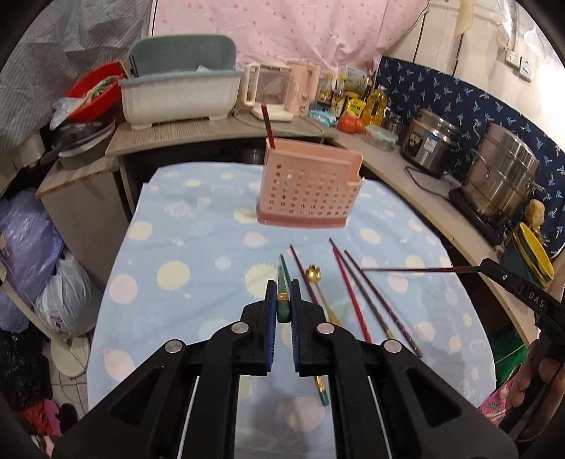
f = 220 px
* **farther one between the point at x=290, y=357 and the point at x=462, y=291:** point at x=462, y=291
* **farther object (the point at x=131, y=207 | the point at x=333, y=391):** point at x=131, y=207
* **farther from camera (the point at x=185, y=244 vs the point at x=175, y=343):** point at x=185, y=244
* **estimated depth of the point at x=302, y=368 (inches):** 2.5
